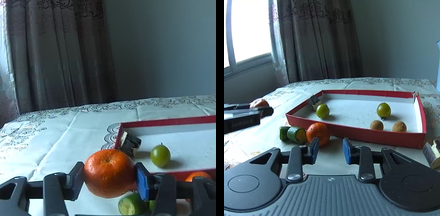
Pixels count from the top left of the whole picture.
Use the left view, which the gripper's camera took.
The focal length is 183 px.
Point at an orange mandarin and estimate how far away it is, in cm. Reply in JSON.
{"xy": [109, 172], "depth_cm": 12.5}
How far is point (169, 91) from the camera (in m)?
1.258
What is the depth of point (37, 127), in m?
0.549
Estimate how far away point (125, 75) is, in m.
1.364
